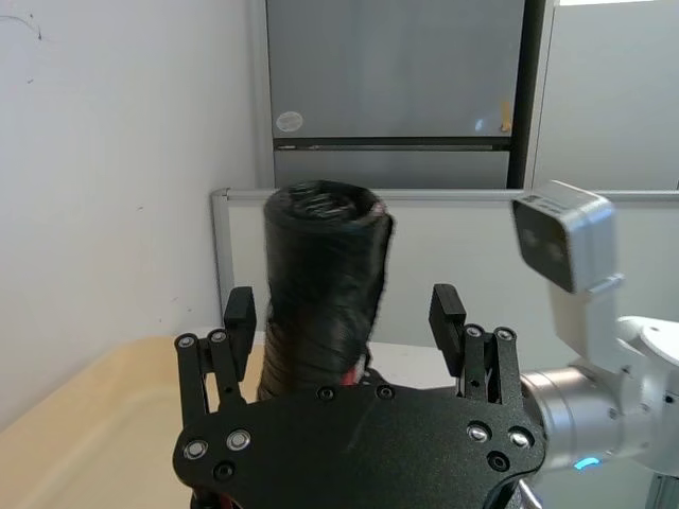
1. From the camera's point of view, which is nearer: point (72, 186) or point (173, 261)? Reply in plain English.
Point (72, 186) is closer to the camera.
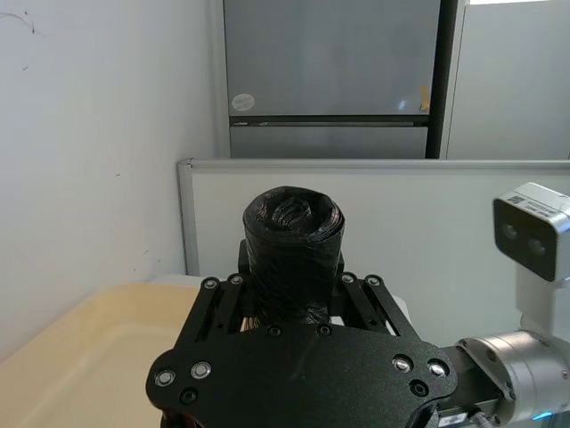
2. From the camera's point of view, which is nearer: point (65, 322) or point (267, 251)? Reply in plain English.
Point (267, 251) is closer to the camera.
